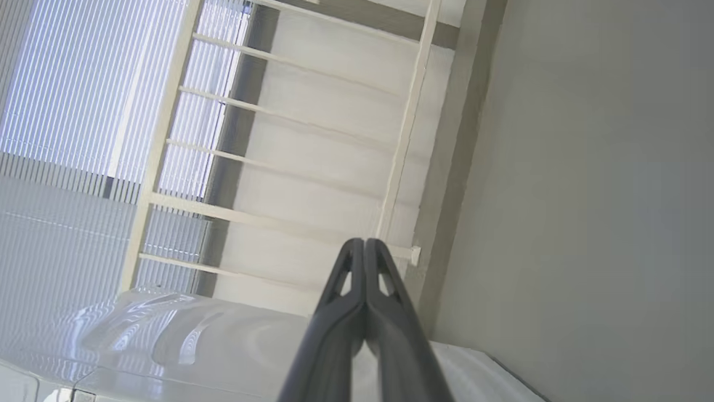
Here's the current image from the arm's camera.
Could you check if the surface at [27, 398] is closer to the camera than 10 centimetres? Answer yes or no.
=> No
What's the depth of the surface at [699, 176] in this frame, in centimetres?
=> It's roughly 44.7 centimetres from the lens.
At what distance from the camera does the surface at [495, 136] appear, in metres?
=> Roughly 1.039 metres from the viewpoint.
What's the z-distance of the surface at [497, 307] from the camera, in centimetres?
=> Its depth is about 82.8 centimetres.
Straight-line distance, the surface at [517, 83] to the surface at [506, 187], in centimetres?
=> Just about 30.3 centimetres.
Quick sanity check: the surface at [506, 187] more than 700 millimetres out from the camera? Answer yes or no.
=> Yes
